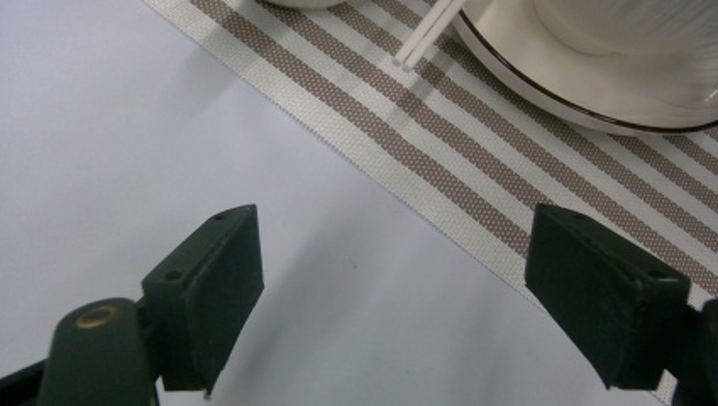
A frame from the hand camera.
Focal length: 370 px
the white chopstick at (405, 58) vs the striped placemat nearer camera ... white chopstick
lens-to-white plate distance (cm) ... 19.3
